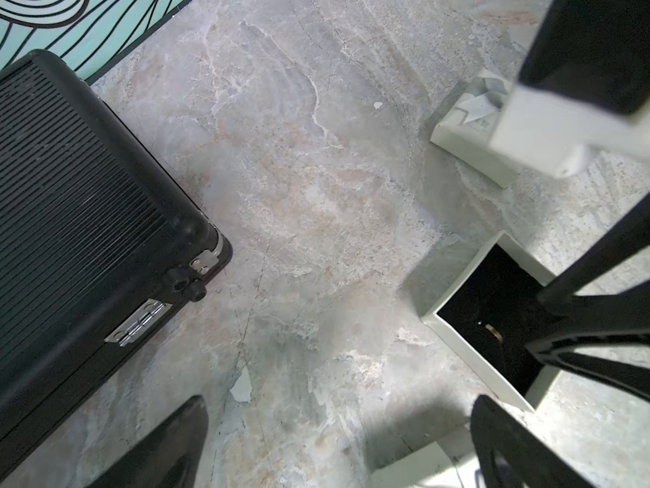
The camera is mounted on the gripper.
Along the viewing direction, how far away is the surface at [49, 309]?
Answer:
0.157 meters.
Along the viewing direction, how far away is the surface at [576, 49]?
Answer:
0.064 meters.
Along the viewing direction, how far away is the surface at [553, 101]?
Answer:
0.071 meters.
